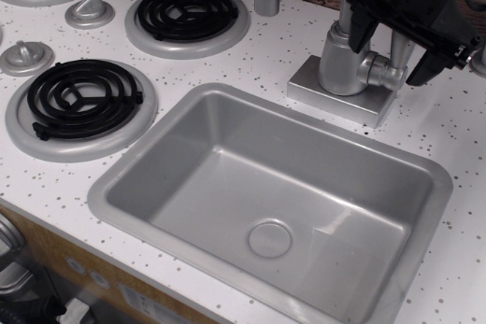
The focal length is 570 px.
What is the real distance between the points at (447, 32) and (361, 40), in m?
0.070
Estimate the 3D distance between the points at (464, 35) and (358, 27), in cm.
7.8
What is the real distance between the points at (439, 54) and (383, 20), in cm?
5.0
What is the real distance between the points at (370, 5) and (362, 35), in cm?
2.7
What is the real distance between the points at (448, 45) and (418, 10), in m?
0.037
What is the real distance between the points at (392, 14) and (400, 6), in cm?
2.3
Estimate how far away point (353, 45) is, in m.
0.452
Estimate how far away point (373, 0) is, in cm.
41.4
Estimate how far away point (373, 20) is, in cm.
42.1
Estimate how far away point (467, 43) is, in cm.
39.4
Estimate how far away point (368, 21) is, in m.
0.420
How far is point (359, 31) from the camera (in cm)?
43.4
